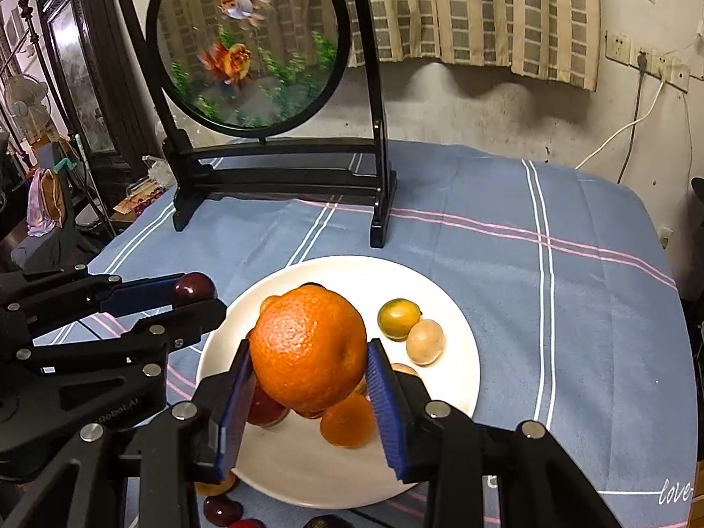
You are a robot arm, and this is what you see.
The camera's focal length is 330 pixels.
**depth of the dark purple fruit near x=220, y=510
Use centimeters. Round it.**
20 centimeters from the camera.

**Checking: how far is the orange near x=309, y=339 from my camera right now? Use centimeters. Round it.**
About 10 centimeters from the camera.

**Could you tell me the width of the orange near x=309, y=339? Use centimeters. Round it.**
Around 4 centimeters, I'd say.

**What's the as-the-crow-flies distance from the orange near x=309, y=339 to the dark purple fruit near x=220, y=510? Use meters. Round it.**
Roughly 0.22 meters.

